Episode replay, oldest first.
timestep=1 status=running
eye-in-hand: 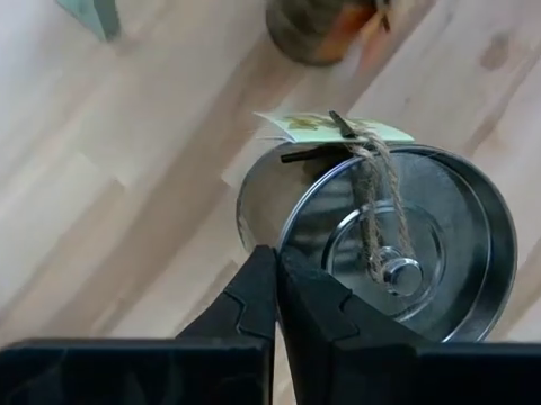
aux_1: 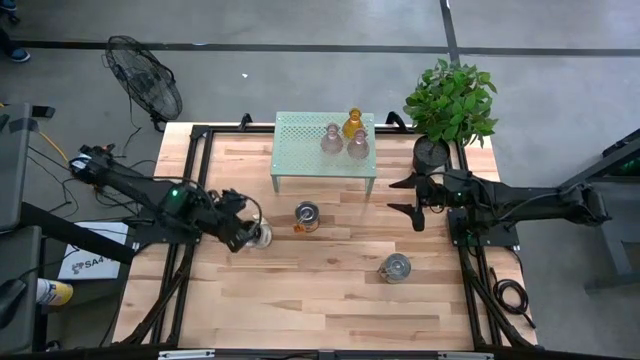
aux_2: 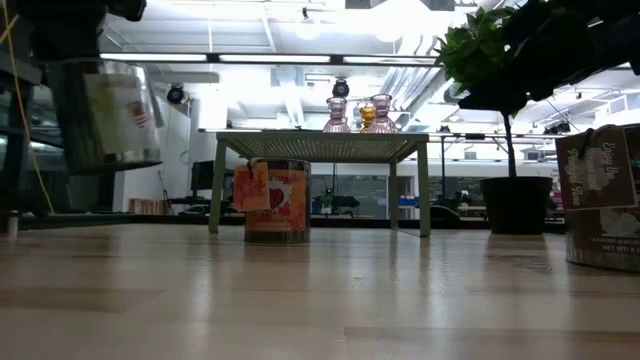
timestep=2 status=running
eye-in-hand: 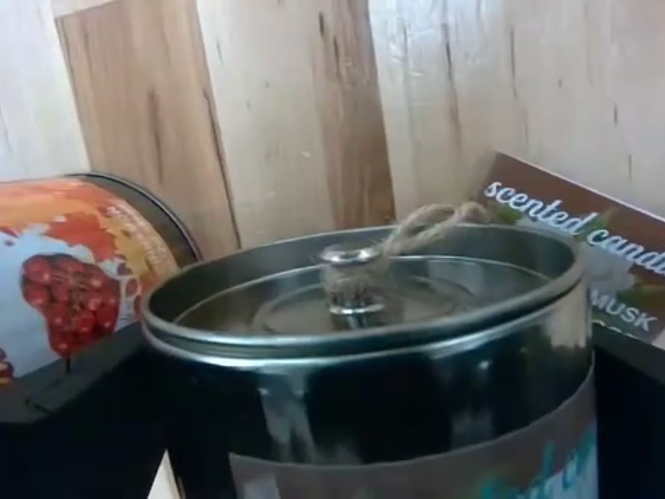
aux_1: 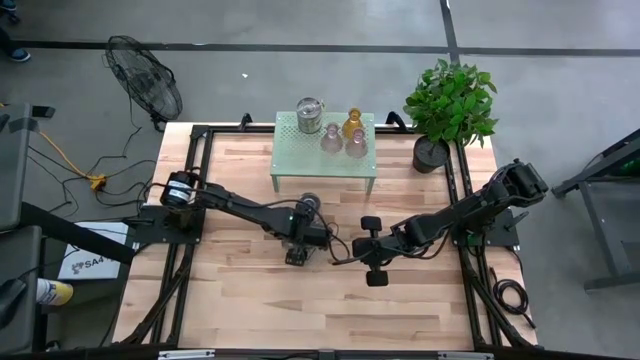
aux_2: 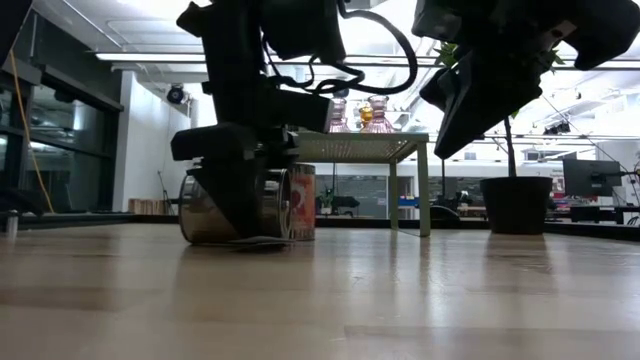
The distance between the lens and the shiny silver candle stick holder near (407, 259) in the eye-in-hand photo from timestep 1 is 12.1 cm.
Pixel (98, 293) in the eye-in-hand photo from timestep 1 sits 24.2 cm from the camera.
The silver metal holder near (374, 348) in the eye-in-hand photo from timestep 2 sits 6.0 cm from the camera.
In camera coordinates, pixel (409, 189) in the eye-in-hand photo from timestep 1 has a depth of 12.9 cm.
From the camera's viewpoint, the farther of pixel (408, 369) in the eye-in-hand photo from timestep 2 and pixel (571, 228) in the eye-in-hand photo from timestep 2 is pixel (571, 228) in the eye-in-hand photo from timestep 2.
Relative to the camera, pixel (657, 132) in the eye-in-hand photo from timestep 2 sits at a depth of 10.6 cm.
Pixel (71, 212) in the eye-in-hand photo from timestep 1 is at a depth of 24.1 cm.
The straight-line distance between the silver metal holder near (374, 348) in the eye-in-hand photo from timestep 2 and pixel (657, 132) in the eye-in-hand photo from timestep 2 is 9.4 cm.
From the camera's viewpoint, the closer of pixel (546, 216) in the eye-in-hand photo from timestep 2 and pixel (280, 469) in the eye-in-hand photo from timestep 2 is pixel (280, 469) in the eye-in-hand photo from timestep 2.
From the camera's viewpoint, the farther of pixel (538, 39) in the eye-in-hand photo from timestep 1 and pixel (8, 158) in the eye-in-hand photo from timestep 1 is pixel (538, 39) in the eye-in-hand photo from timestep 1.
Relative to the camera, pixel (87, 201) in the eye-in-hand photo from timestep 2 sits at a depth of 11.5 cm.
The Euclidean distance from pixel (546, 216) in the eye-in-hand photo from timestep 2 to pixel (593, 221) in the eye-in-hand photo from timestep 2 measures 1.0 cm.
